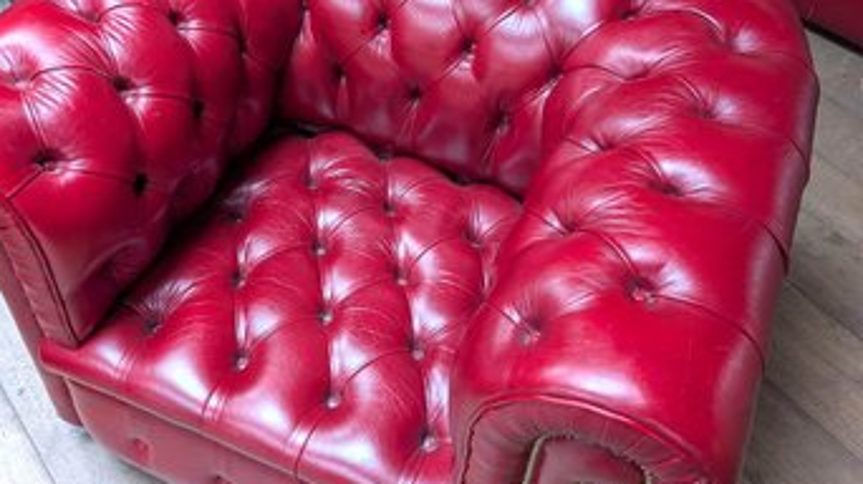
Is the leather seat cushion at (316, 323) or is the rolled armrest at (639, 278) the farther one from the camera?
The leather seat cushion.
